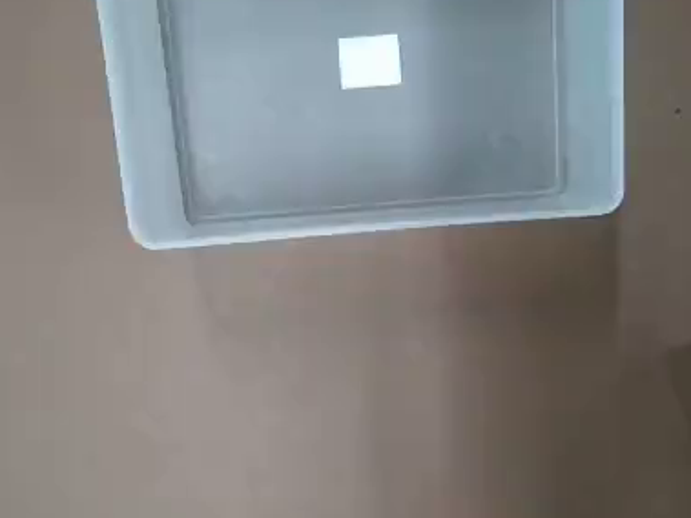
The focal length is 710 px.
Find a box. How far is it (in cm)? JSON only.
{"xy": [141, 134], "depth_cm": 48.5}
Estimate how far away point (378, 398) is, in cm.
58.9
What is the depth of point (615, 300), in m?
0.573
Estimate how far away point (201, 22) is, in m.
0.526
